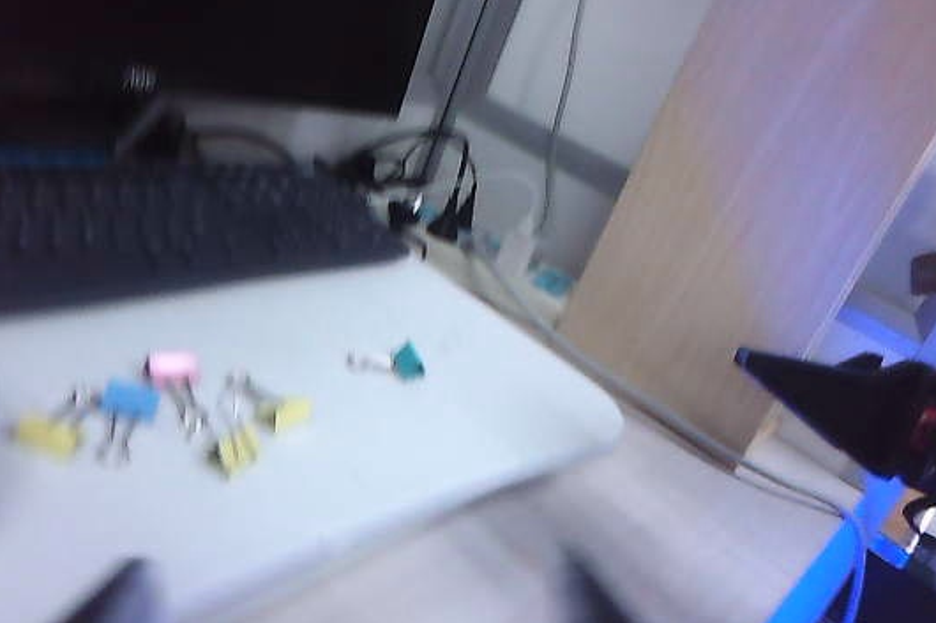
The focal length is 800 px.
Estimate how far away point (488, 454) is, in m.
0.474
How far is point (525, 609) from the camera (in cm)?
45.3
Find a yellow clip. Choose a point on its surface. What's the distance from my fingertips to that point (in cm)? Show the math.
Where the fingertips would meet: at (351, 572), depth ~ 9.5 cm
Yellow clip: at (55, 438), depth ~ 35.7 cm
Ahead = object depth - fingertip depth = 35.7 - 9.5 = 26.2 cm
Right of the fingertips ~ -15.7 cm
Down from the fingertips ~ 4.5 cm
Total distance = sqrt(ahead**2 + right**2 + down**2) = sqrt(26.2**2 + (-15.7)**2 + 4.5**2) = 30.9 cm
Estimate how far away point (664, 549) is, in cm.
55.0
